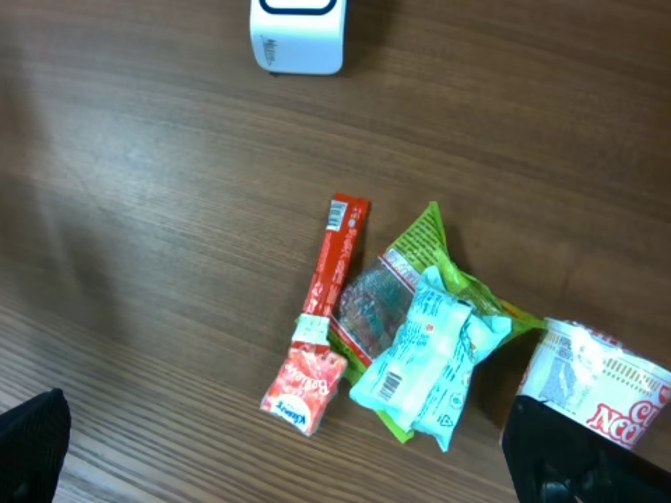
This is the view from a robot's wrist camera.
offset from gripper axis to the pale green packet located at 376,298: 77 mm right and 131 mm down
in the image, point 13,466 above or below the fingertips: below
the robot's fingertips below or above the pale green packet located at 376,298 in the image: below
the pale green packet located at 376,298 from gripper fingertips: 310 mm
